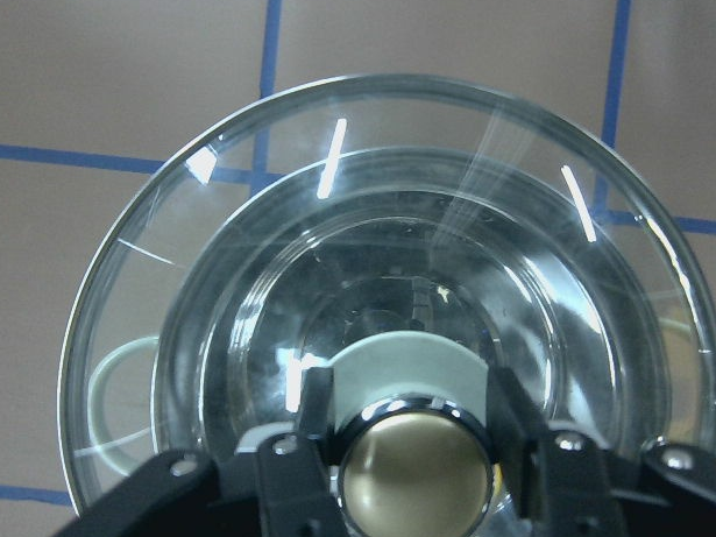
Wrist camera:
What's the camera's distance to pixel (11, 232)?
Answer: 37.2 centimetres
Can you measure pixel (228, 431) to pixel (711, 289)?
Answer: 33.9 centimetres
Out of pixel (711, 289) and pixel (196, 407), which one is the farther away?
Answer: pixel (711, 289)
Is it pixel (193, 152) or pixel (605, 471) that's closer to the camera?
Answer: pixel (605, 471)
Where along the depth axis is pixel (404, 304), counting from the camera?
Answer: 20.8 centimetres
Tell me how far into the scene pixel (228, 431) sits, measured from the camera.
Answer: 20.4 centimetres
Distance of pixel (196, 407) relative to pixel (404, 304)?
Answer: 8.7 centimetres
